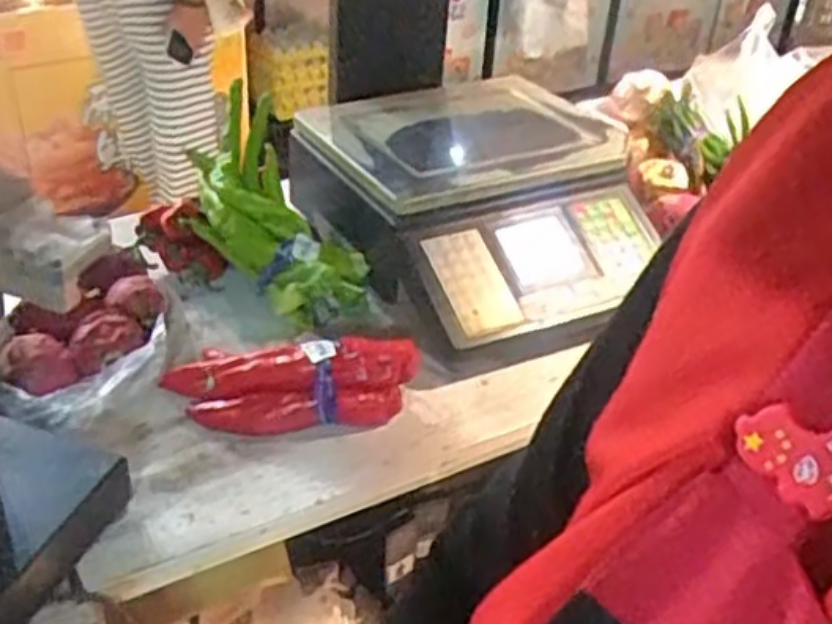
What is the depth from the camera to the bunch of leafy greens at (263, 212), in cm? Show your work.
Edge pixels: (232, 83), (367, 312)
Actual size across the view ≈ 30.7 cm
Apparent size = √((367 - 232)² + (312 - 83)²) = 266 px
Focal length ≈ 920 px
Depth = focal length · actual size / apparent size = 920 · 30.7 / 266 = 106.2 cm
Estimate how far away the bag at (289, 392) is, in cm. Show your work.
Edge pixels: (160, 384), (419, 364)
Actual size across the view ≈ 25.3 cm
Apparent size = √((419 - 160)² + (384 - 364)²) = 260 px
Depth = focal length · actual size / apparent size = 920 · 25.3 / 260 = 89.5 cm
